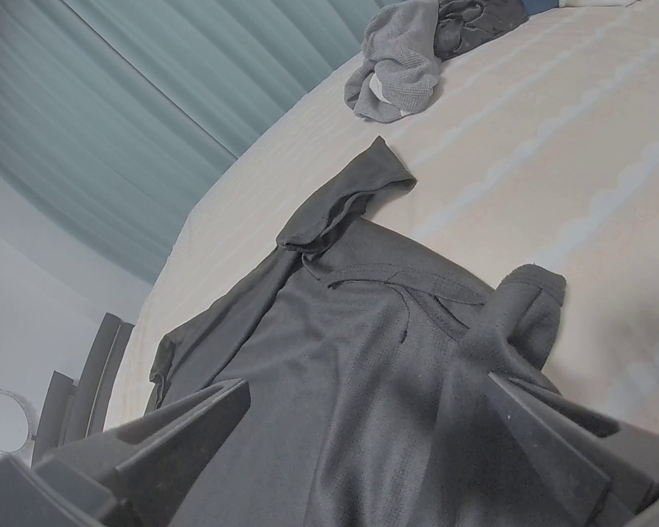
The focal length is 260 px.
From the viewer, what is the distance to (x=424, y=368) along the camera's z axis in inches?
5.10

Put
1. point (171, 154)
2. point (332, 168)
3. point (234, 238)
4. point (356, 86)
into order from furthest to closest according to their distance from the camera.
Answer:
point (171, 154)
point (234, 238)
point (356, 86)
point (332, 168)

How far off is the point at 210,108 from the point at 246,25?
1.677ft

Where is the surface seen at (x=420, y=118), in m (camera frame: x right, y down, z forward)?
(0.105, -0.171, 0.265)

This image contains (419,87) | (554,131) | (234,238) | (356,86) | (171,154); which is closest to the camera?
(554,131)

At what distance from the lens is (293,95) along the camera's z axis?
1.30 m

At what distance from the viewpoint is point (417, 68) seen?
25.0cm

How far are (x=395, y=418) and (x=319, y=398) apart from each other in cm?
5.9

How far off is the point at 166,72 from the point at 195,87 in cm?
20.2

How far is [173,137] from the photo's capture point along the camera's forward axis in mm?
1397

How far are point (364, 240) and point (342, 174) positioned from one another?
91mm

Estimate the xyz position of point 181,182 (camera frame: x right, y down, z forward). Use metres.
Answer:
(-1.036, -0.547, 1.622)

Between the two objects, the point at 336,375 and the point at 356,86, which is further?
the point at 356,86

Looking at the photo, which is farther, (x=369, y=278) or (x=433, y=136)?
(x=433, y=136)

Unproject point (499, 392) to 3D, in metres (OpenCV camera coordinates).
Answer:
(0.061, 0.048, 0.077)

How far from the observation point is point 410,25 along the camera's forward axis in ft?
0.85

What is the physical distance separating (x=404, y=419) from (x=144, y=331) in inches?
32.86

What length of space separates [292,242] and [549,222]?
0.653 feet

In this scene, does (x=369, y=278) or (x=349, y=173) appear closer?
(x=369, y=278)

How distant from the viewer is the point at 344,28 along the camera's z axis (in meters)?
1.05

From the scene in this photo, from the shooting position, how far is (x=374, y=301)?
0.17 m

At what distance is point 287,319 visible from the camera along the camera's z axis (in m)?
0.23

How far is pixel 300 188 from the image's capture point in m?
0.38
